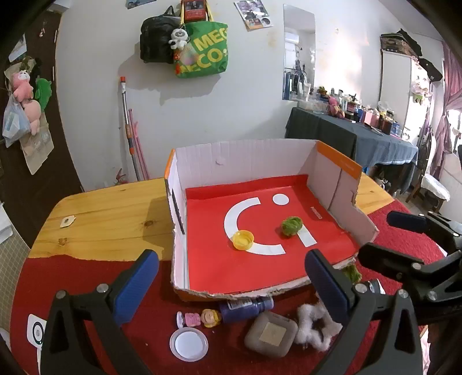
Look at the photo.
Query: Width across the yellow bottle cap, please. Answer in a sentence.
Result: It's about 1.3 in across.
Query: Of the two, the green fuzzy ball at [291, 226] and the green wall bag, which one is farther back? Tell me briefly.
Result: The green wall bag, by depth.
